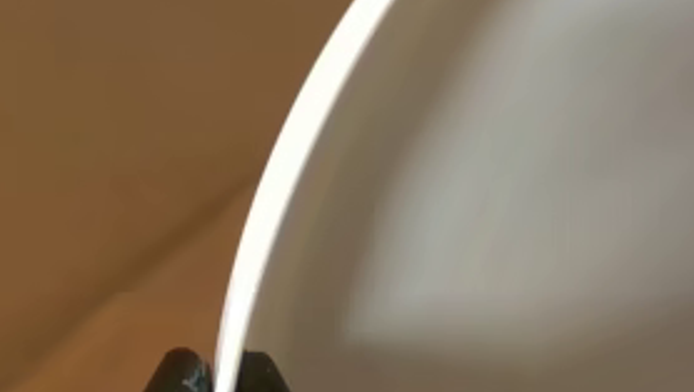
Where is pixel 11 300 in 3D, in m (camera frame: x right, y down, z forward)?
(-0.300, 0.095, 0.703)

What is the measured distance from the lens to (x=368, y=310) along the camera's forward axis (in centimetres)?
11.3

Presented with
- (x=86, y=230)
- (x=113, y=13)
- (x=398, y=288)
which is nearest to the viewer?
(x=398, y=288)

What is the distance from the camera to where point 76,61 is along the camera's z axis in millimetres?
530

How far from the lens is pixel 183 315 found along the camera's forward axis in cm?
63.6

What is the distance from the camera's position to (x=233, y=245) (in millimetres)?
631

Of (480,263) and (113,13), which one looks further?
(113,13)

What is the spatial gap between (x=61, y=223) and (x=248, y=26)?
0.787ft

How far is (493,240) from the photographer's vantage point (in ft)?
0.397

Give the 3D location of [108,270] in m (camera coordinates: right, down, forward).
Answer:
(-0.208, 0.066, 0.696)

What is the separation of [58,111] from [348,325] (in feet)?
1.636

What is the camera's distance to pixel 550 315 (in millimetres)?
128

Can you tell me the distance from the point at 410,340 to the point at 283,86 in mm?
478

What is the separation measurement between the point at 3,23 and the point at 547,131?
1.523ft

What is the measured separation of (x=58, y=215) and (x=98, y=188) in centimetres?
4.7

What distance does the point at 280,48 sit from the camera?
1.829ft

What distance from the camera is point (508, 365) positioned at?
127 mm

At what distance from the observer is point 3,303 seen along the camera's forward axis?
704mm

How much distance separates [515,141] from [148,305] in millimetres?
605

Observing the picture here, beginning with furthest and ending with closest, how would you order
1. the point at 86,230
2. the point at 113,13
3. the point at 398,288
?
the point at 86,230
the point at 113,13
the point at 398,288

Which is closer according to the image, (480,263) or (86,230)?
(480,263)

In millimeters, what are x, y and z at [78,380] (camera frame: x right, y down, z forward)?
(-239, 165, 715)

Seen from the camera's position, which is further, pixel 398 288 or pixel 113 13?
pixel 113 13
